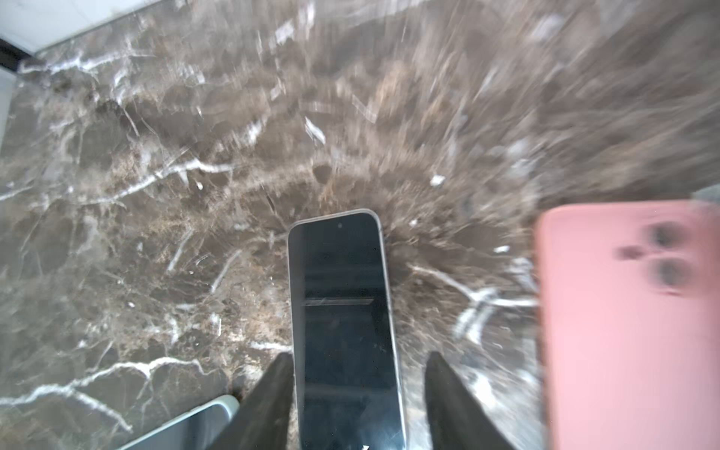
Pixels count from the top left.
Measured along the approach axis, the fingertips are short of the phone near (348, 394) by 3.7 cm.
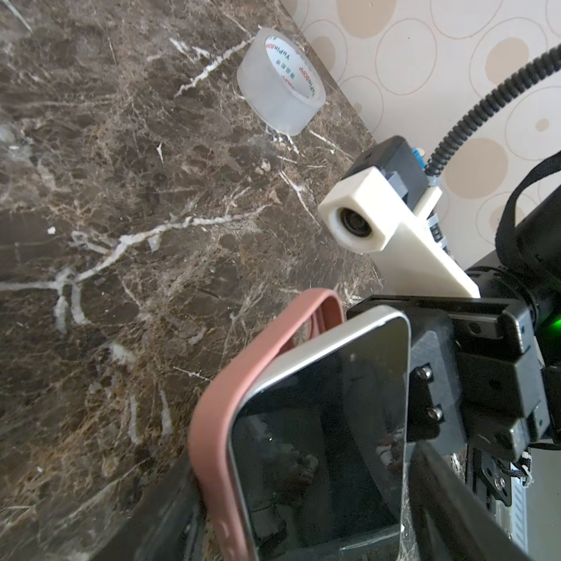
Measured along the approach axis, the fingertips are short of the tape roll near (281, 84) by 32.0 cm.
